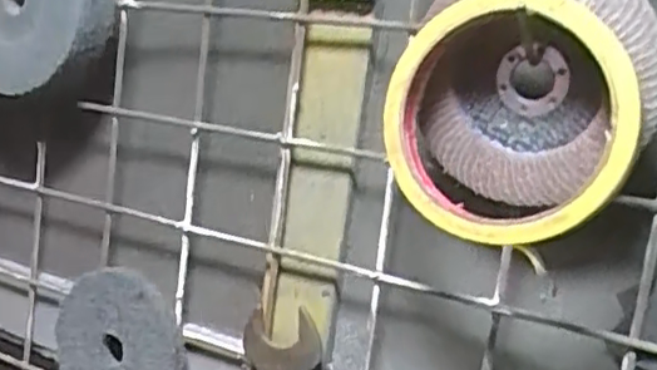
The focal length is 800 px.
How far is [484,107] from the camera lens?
0.328m

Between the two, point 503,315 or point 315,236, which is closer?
point 503,315

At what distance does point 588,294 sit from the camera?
0.343 meters

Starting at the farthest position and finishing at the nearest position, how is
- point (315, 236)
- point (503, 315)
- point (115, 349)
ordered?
point (115, 349) > point (315, 236) > point (503, 315)

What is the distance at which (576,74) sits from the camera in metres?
0.307

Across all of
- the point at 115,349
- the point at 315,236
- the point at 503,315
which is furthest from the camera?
the point at 115,349

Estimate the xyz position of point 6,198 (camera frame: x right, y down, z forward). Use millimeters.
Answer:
(-197, 8, 476)

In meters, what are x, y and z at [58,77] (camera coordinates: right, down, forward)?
(-0.146, -0.058, 0.424)

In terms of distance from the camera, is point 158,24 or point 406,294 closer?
point 406,294

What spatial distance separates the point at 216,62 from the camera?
1.356 ft

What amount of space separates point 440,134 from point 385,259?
2.50 inches

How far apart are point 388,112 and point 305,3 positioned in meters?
0.099

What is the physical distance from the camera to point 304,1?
380 millimetres

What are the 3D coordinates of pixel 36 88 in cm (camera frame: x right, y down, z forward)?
(-15.4, -5.1, 41.4)

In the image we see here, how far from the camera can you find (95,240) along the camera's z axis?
45.6 centimetres

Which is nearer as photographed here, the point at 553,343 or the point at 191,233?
the point at 553,343

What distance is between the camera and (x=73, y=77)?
1.383 feet

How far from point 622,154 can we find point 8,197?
35.7 centimetres

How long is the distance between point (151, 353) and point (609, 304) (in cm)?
22.0

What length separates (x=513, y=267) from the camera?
338 millimetres

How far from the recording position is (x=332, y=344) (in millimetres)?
379

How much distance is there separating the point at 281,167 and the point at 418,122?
0.084 m

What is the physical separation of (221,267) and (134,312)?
50 mm
